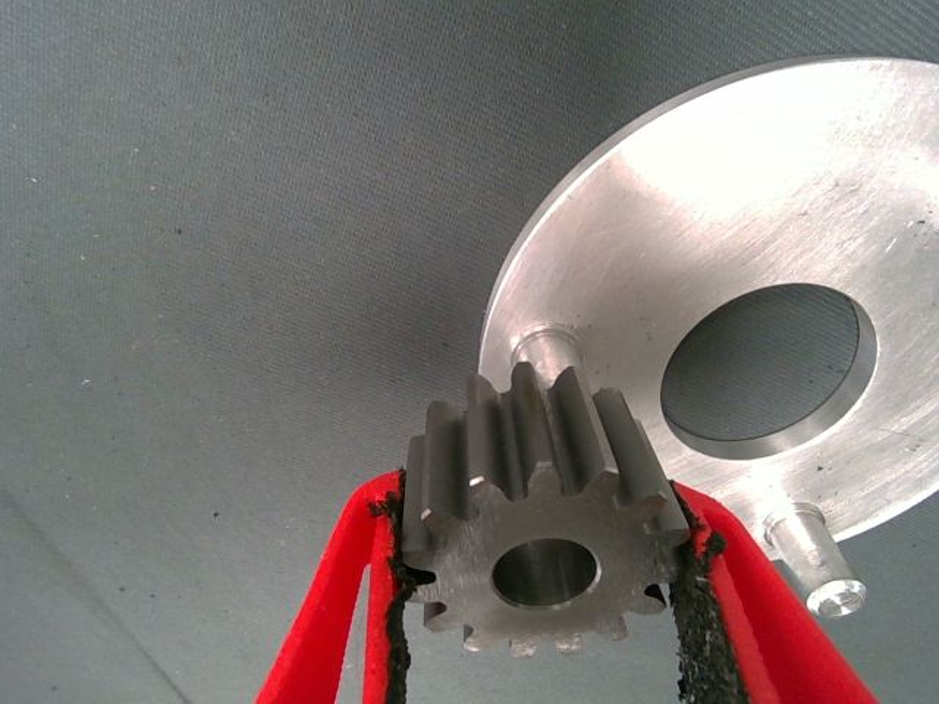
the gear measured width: 36 millimeters
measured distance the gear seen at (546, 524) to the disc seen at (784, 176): 83 millimeters
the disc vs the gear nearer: The gear
